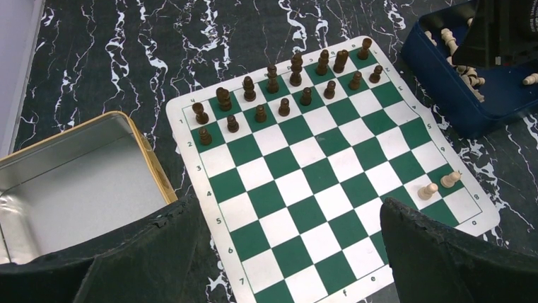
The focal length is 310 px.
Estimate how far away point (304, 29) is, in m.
0.487
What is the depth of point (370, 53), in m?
0.472
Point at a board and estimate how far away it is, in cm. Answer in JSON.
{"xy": [310, 199], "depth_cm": 37.6}
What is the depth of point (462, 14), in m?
0.474
